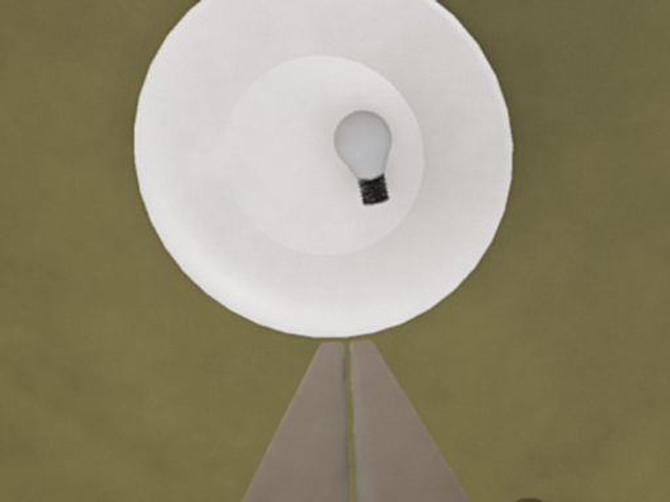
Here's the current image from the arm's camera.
The z-distance from the camera to the surface at [401, 42] is 0.234 m.
In the comparison between the bulb at [365, 153] and the surface at [93, 212], the closer to the camera is the bulb at [365, 153].
Along the camera's viewing axis, the surface at [422, 173] is 0.258 m out.
